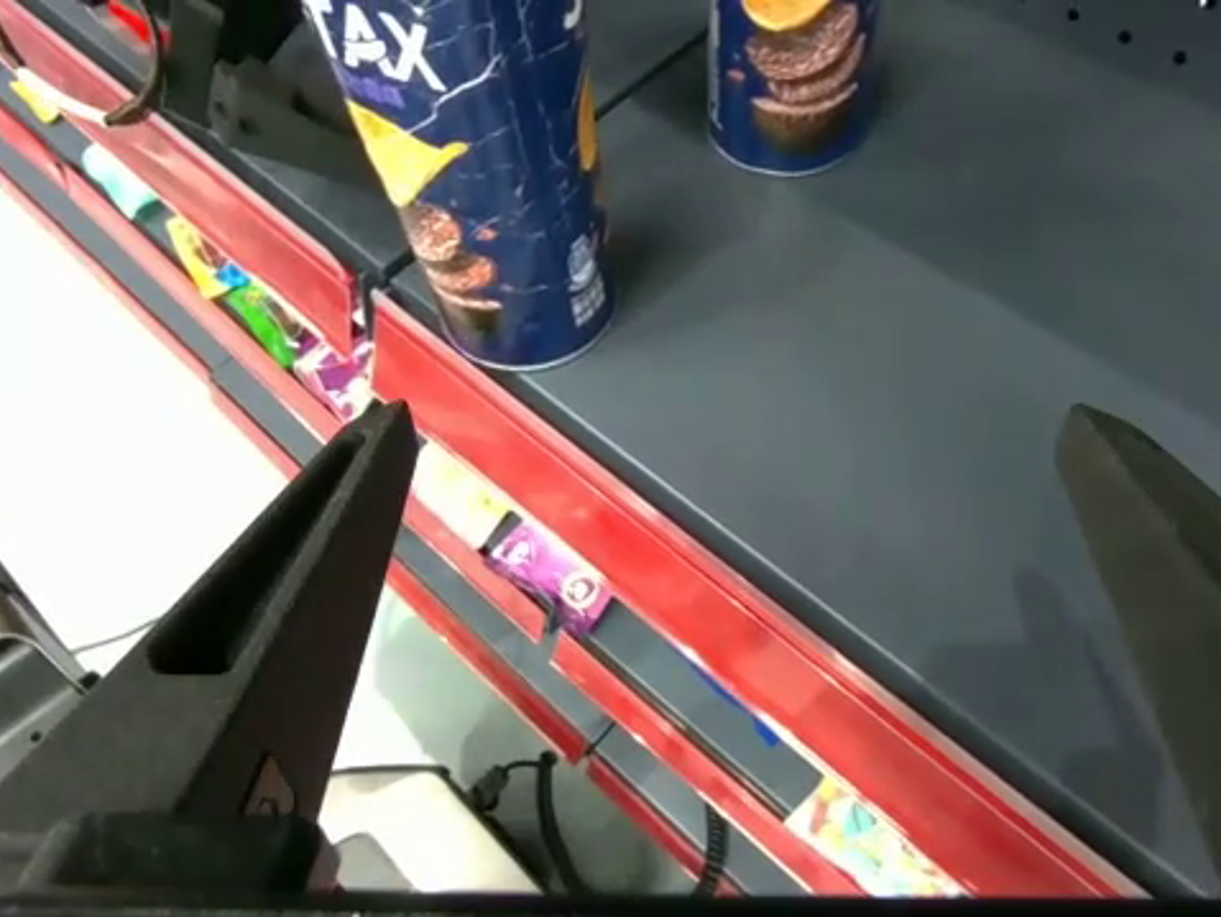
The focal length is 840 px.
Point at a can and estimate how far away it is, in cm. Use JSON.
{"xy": [788, 47], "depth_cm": 28.8}
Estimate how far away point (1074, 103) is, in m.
0.357
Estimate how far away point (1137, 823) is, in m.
0.216
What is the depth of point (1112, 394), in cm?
28.1
